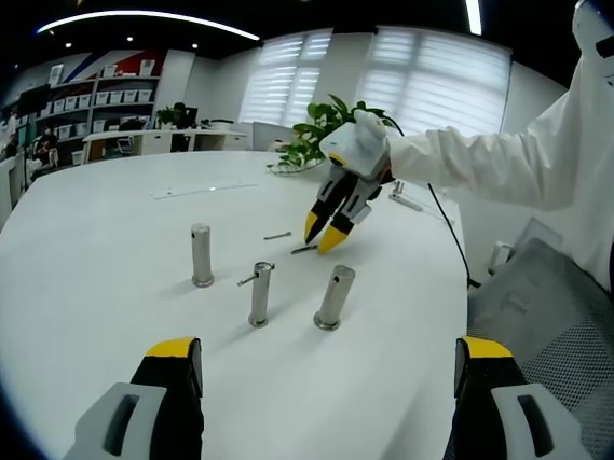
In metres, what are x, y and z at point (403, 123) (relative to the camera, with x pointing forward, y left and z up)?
(2.145, -1.017, 1.181)

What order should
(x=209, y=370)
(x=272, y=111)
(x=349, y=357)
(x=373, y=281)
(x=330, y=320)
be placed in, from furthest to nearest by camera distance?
(x=272, y=111), (x=373, y=281), (x=330, y=320), (x=349, y=357), (x=209, y=370)

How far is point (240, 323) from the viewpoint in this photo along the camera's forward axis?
19.2 centimetres

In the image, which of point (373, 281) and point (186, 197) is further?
point (186, 197)

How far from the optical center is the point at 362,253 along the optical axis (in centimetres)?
37.5

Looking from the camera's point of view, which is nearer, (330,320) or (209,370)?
(209,370)

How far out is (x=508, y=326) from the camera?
0.193 m

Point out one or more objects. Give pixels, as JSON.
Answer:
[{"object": "potted plant", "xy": [321, 126]}, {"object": "grey chair", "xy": [568, 336]}]

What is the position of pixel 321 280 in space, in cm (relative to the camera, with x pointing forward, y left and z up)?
(28.2, -1.7, -6.3)

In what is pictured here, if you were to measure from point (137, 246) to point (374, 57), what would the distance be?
10.009ft

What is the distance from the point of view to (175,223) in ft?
1.083

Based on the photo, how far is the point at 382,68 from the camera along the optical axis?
2.129 metres

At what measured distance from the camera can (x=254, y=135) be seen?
5.257 feet

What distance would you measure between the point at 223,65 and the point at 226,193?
5430 millimetres

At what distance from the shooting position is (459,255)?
48.0 cm

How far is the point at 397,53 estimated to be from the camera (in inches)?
77.37

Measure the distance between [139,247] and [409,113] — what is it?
2.600m

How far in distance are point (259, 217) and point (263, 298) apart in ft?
0.843
